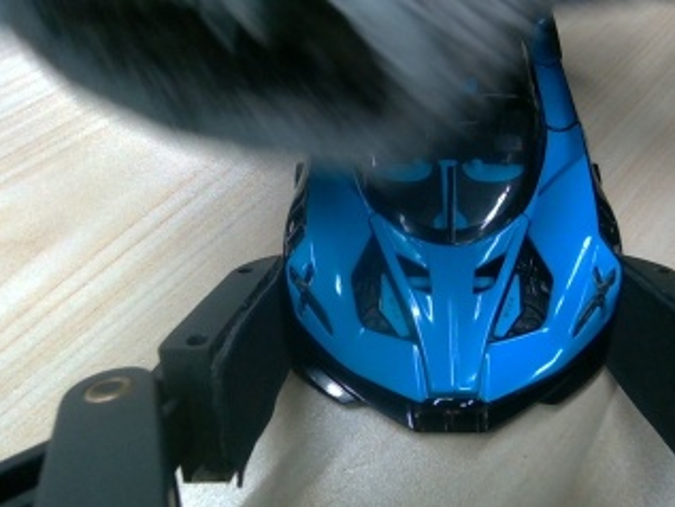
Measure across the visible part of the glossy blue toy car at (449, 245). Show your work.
Physical size: about 6.4 cm
Edge pixels: (289, 296), (604, 197)
Size in pixels = sqrt((604 - 289)^2 + (296 - 197)^2) = 330 px
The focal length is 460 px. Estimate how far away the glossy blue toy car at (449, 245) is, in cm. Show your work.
Distance from the camera = focal length * physical size / size in pixels = 460 * 6.4 / 330 = 8.9 cm
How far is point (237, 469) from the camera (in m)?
0.068
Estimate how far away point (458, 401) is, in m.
0.078
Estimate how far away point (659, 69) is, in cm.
15.6
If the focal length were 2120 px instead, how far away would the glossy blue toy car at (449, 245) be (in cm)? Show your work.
Distance from the camera = focal length * physical size / size in pixels = 2120 * 6.4 / 330 = 41.1 cm
